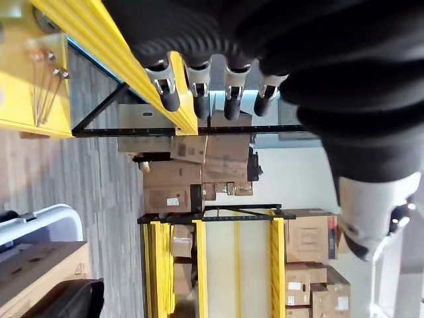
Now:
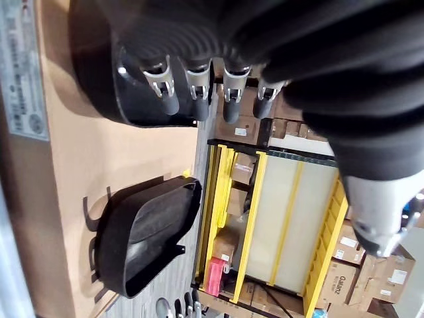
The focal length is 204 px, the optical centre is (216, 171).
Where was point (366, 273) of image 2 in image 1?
[317, 310]
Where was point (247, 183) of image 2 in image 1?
[189, 255]
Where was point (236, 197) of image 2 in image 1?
[181, 273]
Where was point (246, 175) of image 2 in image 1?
[187, 246]
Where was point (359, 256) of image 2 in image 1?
[307, 297]
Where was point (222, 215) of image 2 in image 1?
[170, 297]
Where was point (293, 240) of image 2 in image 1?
[248, 295]
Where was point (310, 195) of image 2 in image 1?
[252, 244]
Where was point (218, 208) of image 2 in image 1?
[164, 290]
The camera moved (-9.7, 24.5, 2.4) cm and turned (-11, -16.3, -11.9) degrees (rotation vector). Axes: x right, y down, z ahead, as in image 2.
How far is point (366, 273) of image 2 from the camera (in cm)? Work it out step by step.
Match in image 1: (317, 310)
Lens distortion: small
Corrected for the turn = (317, 310) rotated by (11, 16.3, 11.9) degrees = (352, 300)
Disparity in y = 300 - 273 = 27 px
Pixels from centre = 300 - 171 = 129 px
Depth = (focal length × move down - pixels from centre × move ahead) / disparity = (204 × 24.5 - 129 × 2.4) / 27 = (4998 - 309.6) / 27 = 4688.4 / 27 = 173.6 cm
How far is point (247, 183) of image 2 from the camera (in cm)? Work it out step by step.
Match in image 1: (189, 255)
Lens distortion: small
Corrected for the turn = (189, 255) rotated by (11, 16.3, 11.9) degrees = (235, 211)
Disparity in y = 211 - 183 = 28 px
Pixels from centre = 211 - 171 = 40 px
Depth = (focal length × move down - pixels from centre × move ahead) / disparity = (204 × 24.5 - 40 × 2.4) / 28 = (4998 - 96) / 28 = 4902 / 28 = 175.1 cm
